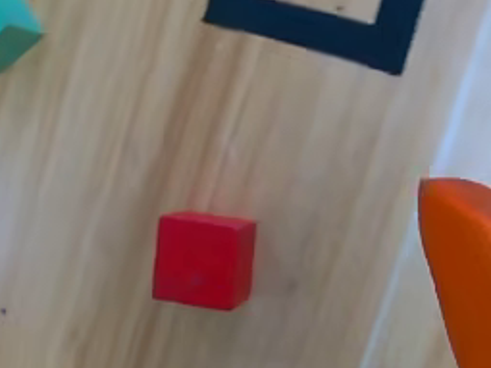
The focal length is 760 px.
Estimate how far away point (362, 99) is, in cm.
36.6
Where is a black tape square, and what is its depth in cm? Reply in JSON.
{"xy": [376, 45], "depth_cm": 36.4}
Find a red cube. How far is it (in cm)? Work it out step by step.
Pixel: (205, 251)
Opposite edges: (157, 256), (251, 265)
Apparent size = sqrt((251 - 157)^2 + (265 - 256)^2) = 94 px
Actual size: about 4.5 cm
Depth = focal length * actual size / apparent size = 760 * 4.5 / 94 = 36.4 cm
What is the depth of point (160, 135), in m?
0.402
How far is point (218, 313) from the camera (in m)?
0.393
